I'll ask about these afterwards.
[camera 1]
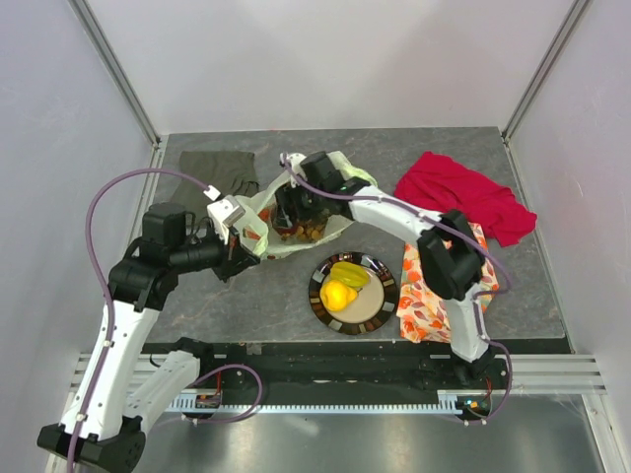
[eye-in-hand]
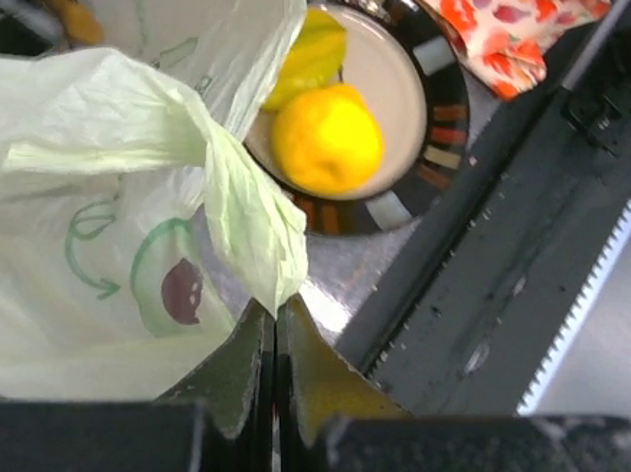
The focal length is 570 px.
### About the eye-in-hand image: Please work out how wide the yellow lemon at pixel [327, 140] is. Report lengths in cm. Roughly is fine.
7

